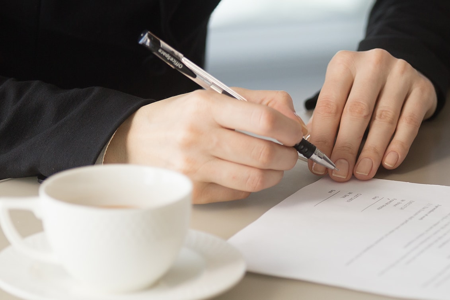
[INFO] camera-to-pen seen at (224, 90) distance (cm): 65.0
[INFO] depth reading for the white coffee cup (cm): 44.4
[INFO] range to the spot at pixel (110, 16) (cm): 85.0
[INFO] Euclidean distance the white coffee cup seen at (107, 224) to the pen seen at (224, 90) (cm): 22.2
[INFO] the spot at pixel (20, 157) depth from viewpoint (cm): 62.6
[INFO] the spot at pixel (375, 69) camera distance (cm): 72.0
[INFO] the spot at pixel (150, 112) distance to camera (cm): 61.5
